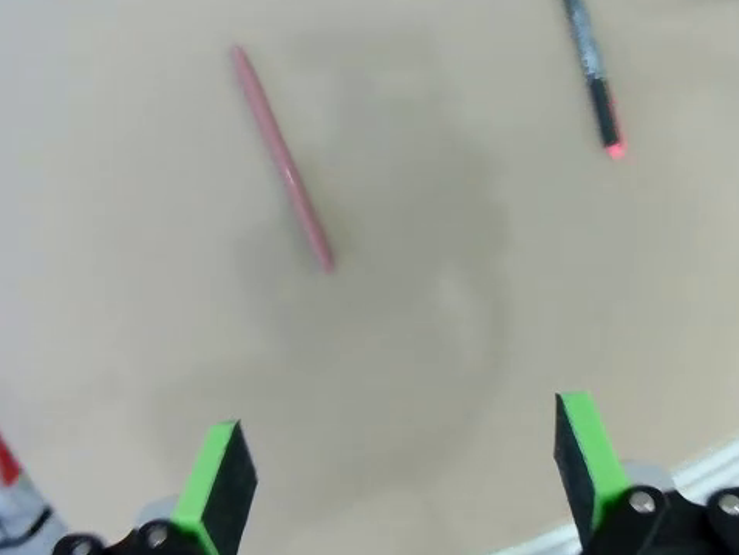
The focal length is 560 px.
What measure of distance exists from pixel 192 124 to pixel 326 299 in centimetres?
13.6

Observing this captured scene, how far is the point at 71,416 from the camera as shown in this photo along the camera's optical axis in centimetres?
37.7

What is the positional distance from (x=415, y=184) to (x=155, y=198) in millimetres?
162

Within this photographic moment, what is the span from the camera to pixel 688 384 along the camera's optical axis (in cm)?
36.1

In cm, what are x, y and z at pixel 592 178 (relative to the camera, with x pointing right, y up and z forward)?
(13.8, 6.1, 32.5)

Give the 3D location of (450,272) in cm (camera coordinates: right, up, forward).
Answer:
(5.0, 0.3, 34.3)

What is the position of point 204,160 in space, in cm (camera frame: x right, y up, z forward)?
(-10.1, 7.1, 32.8)

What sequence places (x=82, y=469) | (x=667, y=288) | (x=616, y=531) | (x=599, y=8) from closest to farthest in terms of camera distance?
1. (x=616, y=531)
2. (x=599, y=8)
3. (x=667, y=288)
4. (x=82, y=469)

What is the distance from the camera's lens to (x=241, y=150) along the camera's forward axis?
1.070 feet

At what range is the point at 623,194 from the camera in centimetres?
32.7

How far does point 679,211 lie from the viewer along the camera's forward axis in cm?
32.8

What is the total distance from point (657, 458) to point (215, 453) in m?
0.37

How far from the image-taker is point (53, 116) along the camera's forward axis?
1.055 ft

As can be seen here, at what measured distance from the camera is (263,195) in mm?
333

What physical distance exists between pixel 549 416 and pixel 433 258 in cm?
14.0

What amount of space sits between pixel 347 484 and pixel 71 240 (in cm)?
25.5

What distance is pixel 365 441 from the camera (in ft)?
1.23

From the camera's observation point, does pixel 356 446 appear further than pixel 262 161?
Yes

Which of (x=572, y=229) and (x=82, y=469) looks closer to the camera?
(x=572, y=229)

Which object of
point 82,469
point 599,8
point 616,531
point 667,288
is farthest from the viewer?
point 82,469

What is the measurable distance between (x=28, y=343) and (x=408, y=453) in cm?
29.0

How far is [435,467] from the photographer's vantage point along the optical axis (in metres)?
0.38

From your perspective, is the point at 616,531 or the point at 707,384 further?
the point at 707,384
